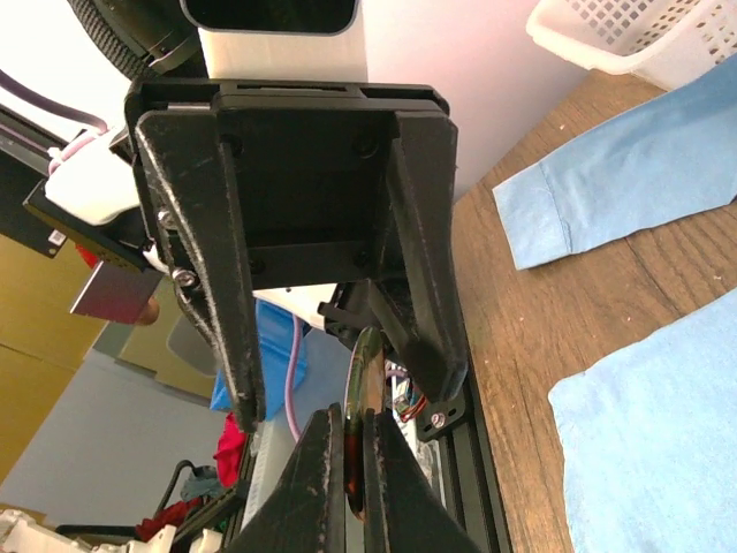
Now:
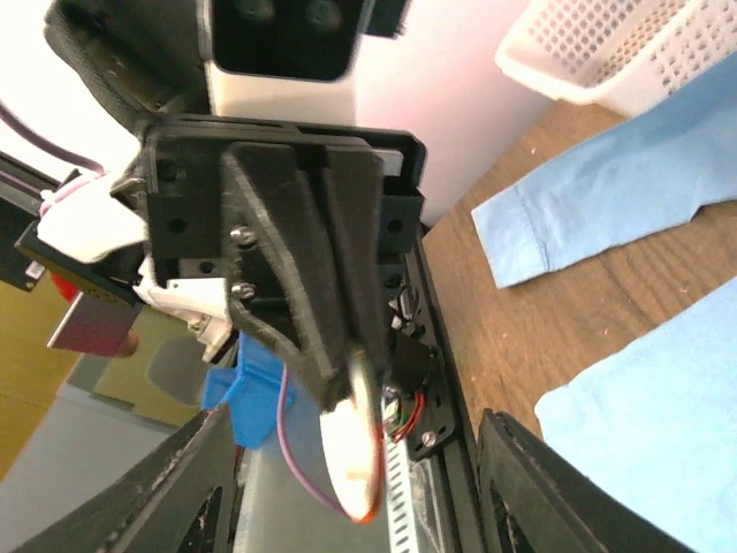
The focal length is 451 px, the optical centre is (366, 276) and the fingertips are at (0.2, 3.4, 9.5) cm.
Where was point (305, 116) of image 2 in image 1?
[305, 74]
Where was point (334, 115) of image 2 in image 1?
[339, 71]
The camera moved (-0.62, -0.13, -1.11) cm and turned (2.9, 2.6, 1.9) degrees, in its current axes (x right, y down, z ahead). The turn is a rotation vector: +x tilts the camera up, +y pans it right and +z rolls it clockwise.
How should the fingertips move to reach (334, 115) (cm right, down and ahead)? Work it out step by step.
Same point in image 1: (339, 71)
Lens distortion: small
Corrected for the turn = (339, 71) rotated by (-2.9, -2.6, -1.9) degrees = (313, 99)
Disparity in x = 313 - 334 = -21 px
Pixels from centre = 313 - 366 = -53 px
Depth = (focal length · move right - pixels from centre · move ahead) / disparity = (451 · (-0.62) - (-53) · (-1.11)) / (-21) = (-279.62 - 58.83) / (-21) = -338.45 / (-21) = 16.1 cm
Right of the camera = (x - centre x) · depth / focal length = (334 - 366) · 16.1 / 451 = -1.1 cm
Down from the camera = (y - centre y) · depth / focal length = (115 - 276) · 16.1 / 451 = -5.7 cm
From the fingertips = (right, down, depth) - fingertips = (-1.1, -5.7, 16.1) - (0.2, 3.4, 9.5) = (-1.3, -9.1, 6.6) cm
Between the fingers? no
